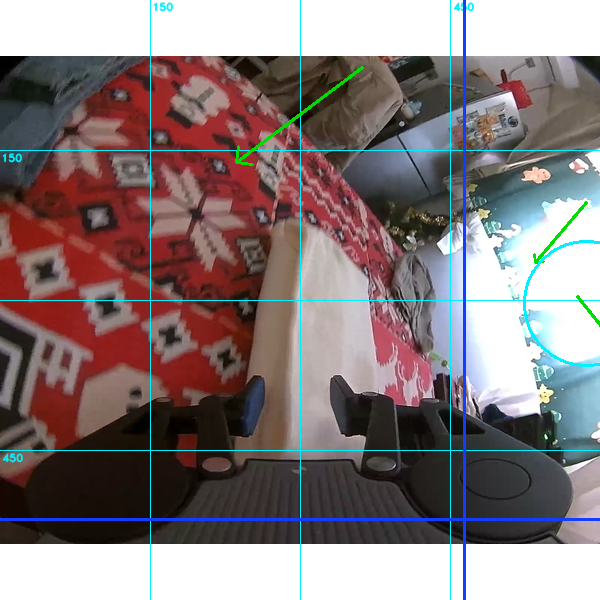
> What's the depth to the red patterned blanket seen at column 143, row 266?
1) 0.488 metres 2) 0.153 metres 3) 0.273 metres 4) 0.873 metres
2)
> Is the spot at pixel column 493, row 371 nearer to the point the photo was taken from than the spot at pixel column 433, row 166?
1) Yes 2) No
1)
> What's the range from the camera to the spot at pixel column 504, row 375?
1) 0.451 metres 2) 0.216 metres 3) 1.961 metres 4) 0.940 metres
4)
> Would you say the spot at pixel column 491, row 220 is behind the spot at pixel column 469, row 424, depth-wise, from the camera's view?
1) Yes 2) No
1)
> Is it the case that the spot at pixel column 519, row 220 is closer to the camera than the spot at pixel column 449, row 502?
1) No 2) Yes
1)
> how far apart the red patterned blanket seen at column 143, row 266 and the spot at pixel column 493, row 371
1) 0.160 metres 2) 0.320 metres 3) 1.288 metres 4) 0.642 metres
3)
